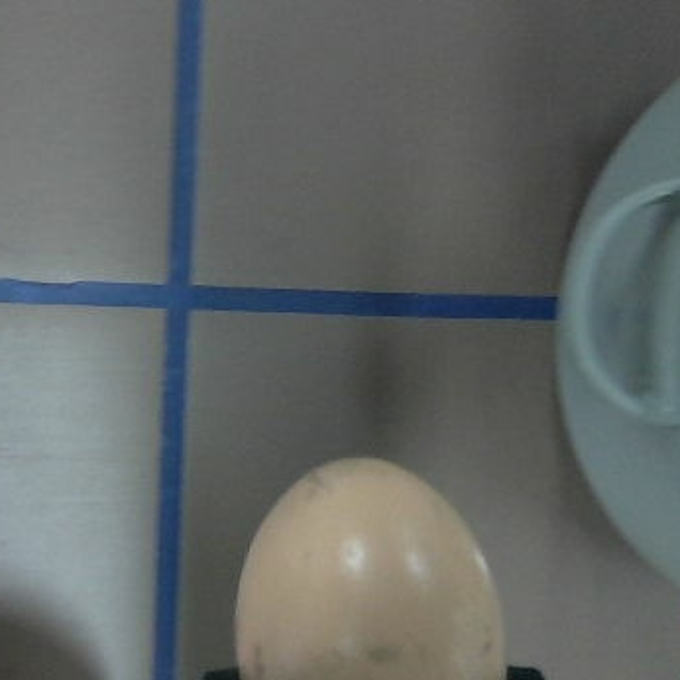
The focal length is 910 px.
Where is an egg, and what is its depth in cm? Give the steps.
Location: (368, 616)
Edges: (236, 645), (502, 645)
Apparent size = 502 - 236 = 266 px
Real size ≈ 4.3 cm
Depth = focal length × real size / apparent size = 910 × 4.3 / 266 = 14.7 cm
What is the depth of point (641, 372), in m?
0.29
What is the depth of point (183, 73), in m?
0.36
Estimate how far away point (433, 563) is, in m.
0.14
